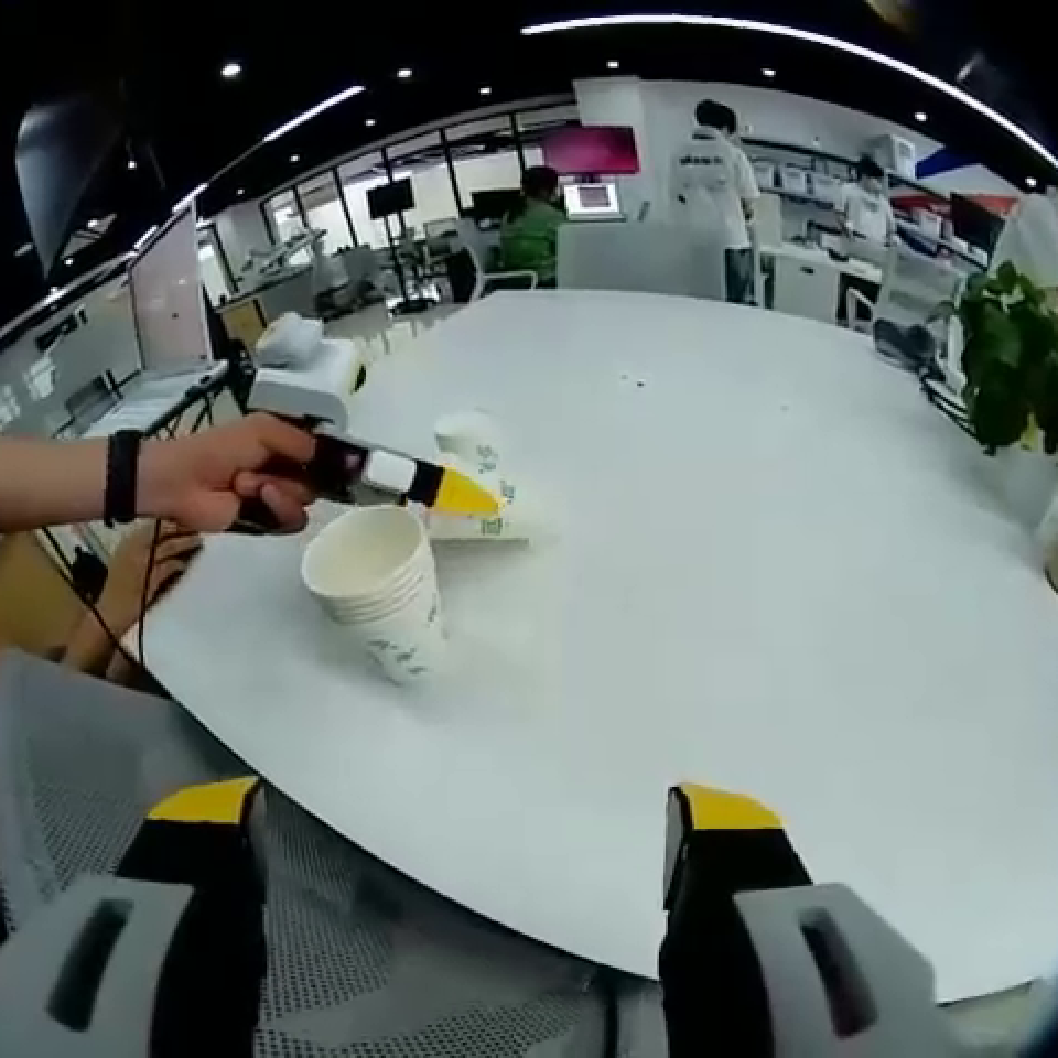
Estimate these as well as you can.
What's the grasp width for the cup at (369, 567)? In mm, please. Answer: My estimate is 63 mm.
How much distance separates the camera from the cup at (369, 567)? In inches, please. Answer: 11.3 in, roughly.
